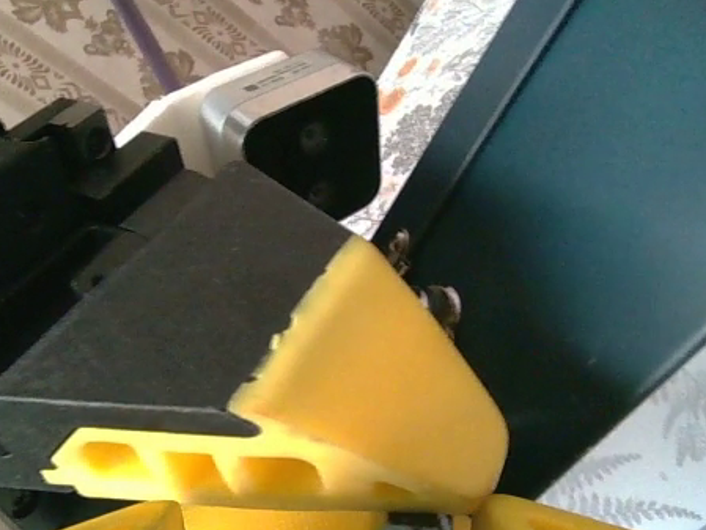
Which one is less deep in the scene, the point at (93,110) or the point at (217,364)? The point at (217,364)
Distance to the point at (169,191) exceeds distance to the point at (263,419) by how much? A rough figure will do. 4 cm
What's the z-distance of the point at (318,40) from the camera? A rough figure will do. 68 cm
